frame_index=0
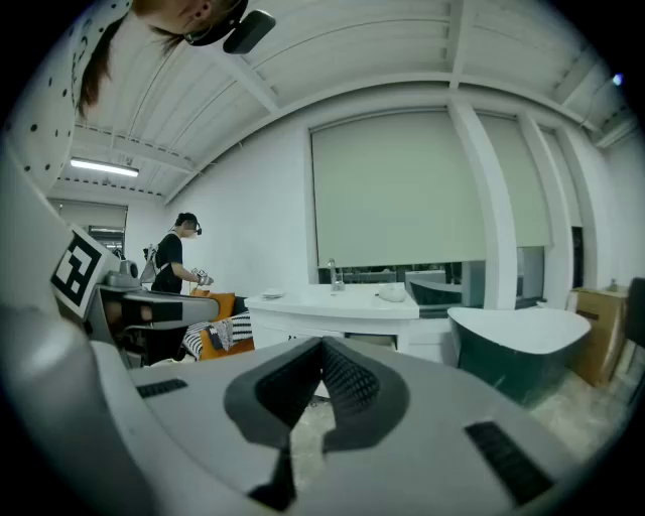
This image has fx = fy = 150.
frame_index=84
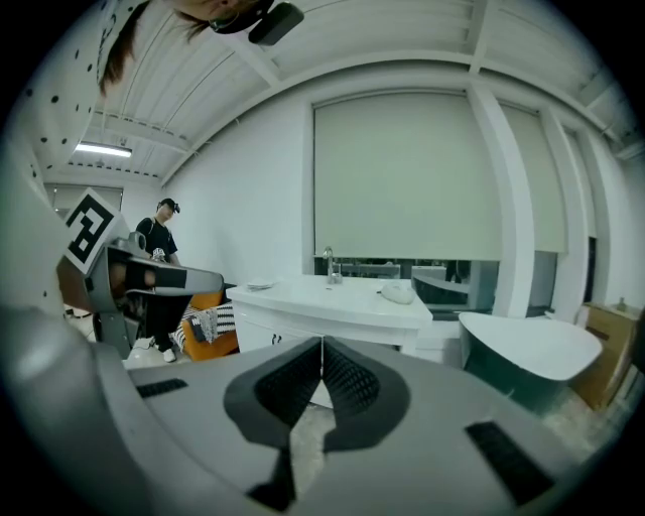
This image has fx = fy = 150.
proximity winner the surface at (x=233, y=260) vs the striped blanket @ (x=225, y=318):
The striped blanket @ (x=225, y=318).
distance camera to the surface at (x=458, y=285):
1.3 m.
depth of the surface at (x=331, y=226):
1.2 m.
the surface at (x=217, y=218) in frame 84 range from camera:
1.5 m.
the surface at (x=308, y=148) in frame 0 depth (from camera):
1.4 m.
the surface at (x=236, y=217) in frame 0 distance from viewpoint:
1.6 m.
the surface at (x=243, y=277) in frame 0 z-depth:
1.6 m.
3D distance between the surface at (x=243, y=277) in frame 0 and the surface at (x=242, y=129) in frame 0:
1.9 m.
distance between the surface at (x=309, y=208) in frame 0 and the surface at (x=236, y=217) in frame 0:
0.9 m.
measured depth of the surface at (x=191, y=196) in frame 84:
1.8 m.
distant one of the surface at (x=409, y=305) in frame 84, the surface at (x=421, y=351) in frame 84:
The surface at (x=421, y=351) in frame 84.
